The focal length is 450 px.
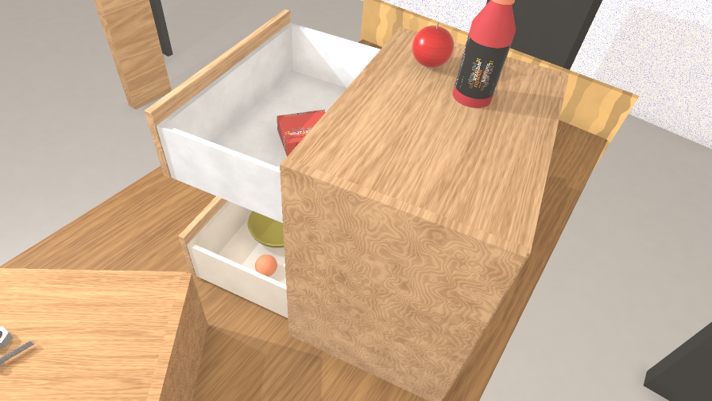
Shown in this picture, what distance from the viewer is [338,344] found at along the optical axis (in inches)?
30.33

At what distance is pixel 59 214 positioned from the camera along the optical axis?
1.78 metres

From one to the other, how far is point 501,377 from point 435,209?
119.1 cm

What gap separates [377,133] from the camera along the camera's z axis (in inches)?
22.92

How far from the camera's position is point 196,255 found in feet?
2.70

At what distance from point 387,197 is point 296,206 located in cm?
12.7

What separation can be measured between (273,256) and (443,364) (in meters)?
0.41

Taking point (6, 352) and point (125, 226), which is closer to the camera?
point (6, 352)

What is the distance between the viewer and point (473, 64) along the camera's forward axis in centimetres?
59.8

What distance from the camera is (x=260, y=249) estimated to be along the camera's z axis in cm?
93.7

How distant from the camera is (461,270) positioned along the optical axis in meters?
0.52

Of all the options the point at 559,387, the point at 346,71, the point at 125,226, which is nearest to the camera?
the point at 346,71

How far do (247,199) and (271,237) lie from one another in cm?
32.6

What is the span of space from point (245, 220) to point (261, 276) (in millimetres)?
233

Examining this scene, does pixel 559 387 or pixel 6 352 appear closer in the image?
pixel 6 352

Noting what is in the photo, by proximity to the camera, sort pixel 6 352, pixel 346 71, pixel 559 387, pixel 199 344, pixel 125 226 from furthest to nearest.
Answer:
1. pixel 559 387
2. pixel 125 226
3. pixel 346 71
4. pixel 199 344
5. pixel 6 352

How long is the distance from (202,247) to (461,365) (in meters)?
0.51

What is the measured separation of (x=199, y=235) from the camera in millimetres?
832

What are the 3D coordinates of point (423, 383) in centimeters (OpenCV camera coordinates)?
(11.0, 29.5, 73.4)

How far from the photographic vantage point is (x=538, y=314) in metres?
1.65

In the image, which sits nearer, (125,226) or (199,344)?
(199,344)

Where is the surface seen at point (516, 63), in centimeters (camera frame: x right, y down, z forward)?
(26.2, -22.3, 73.7)

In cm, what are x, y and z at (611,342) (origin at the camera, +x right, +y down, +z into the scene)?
(89.8, 49.9, 159.3)
